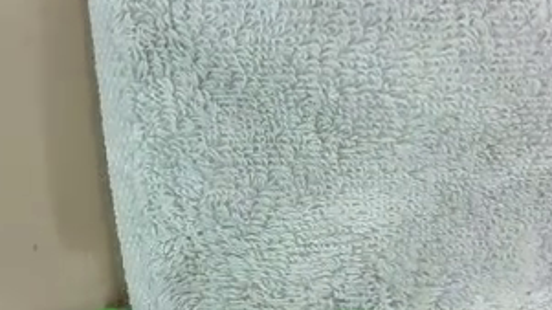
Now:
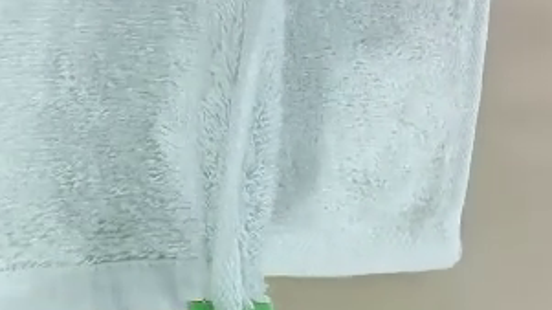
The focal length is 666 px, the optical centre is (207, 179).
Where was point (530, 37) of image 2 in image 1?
out of view
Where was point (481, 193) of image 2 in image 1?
out of view
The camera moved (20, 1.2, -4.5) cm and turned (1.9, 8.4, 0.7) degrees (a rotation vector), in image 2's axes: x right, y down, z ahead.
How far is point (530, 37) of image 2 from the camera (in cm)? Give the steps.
In image 1: out of view, so can't triangulate
Estimated depth: about 19.9 cm
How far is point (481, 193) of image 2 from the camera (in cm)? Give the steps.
In image 1: out of view, so can't triangulate
Estimated depth: about 21.9 cm
